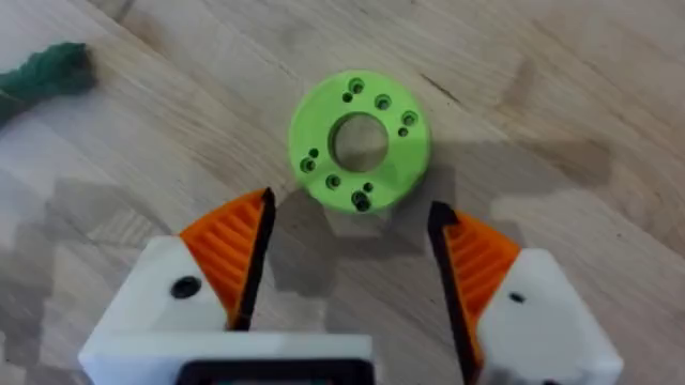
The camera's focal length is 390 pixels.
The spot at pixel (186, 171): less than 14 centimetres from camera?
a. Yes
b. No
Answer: b
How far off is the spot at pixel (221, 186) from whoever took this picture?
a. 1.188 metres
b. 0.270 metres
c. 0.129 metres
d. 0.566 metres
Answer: b
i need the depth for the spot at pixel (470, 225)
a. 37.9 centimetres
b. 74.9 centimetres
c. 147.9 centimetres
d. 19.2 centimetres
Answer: d
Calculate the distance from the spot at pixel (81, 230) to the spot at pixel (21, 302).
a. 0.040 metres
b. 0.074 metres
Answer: b
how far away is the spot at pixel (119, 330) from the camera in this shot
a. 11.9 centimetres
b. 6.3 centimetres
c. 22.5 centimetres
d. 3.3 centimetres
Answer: a
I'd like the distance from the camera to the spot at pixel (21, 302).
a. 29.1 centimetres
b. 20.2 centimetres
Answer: a
